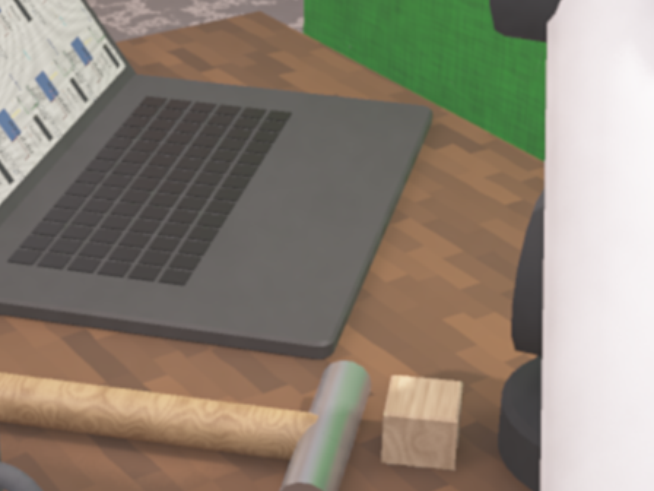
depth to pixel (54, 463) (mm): 825
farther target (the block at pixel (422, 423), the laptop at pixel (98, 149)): laptop
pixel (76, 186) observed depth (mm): 1075
